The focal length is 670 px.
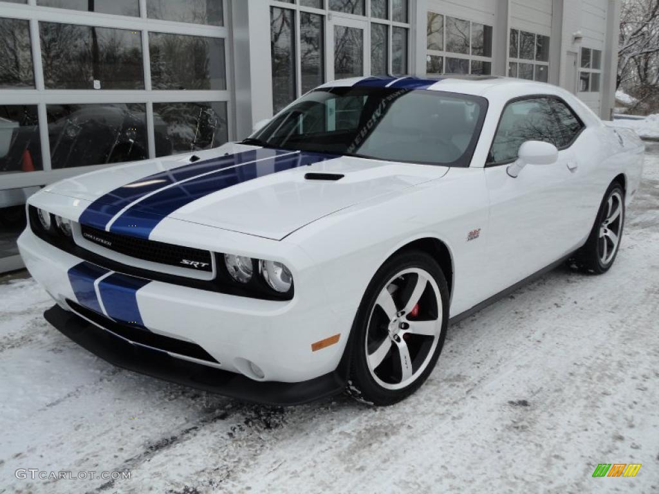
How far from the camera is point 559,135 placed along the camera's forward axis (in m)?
4.39

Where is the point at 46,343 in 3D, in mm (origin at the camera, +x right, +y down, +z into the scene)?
(-1589, 541, 3736)

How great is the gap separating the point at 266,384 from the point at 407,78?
244 centimetres

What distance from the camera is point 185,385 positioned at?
263 centimetres

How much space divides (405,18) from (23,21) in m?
6.83

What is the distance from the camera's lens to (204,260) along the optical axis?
2578mm

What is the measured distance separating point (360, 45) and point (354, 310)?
27.2 ft

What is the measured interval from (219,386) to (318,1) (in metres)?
7.76

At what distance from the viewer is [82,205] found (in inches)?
118

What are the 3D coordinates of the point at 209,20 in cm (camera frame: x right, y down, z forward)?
(-139, -262, 769)

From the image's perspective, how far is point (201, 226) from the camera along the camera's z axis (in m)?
2.59

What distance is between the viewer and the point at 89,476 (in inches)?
96.7

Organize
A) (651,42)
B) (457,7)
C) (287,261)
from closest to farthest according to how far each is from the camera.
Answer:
(287,261) < (457,7) < (651,42)

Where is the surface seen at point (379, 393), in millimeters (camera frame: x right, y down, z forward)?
(218, 642, 2904)

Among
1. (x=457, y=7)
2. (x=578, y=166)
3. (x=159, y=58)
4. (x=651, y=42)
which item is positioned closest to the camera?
(x=578, y=166)

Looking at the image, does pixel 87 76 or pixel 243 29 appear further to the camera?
pixel 243 29

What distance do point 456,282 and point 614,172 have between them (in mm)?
2275

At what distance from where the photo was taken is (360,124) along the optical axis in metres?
3.89

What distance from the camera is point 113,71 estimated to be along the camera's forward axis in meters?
6.66

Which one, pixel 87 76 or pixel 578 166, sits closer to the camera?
pixel 578 166

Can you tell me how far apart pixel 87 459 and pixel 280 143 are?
86.8 inches

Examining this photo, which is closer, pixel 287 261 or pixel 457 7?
pixel 287 261

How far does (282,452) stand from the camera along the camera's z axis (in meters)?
2.63
